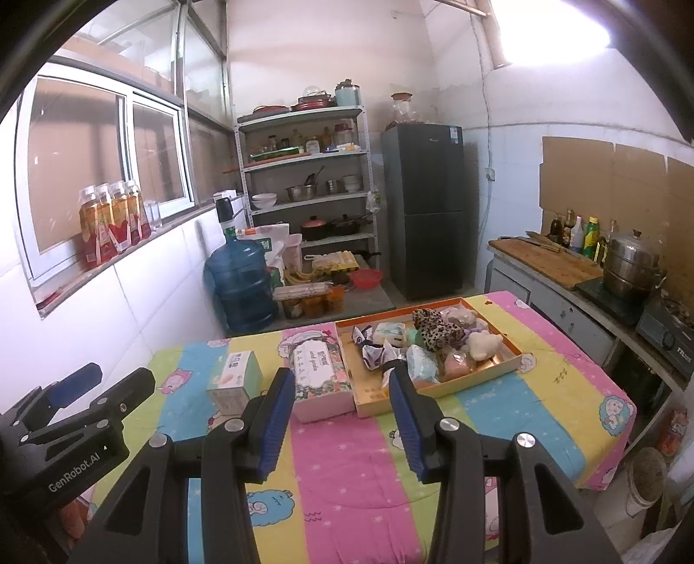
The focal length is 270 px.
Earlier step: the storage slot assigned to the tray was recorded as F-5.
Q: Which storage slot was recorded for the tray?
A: The tray was assigned storage slot F-5.
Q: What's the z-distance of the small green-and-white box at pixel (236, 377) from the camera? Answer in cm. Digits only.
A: 37.8
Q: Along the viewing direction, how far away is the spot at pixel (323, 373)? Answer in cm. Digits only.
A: 38.1
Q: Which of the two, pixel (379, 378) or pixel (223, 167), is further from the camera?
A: pixel (223, 167)
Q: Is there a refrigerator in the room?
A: Yes, a tall dark refrigerator stands near the back corner.
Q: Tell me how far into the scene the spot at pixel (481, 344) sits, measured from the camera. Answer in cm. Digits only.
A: 38.4
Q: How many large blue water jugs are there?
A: One water jug.
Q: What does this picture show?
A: A robot gripper is in front of a table with a colorful striped cover, holding boxes and a tray of soft items, in a kitchen with shelves and cookware.
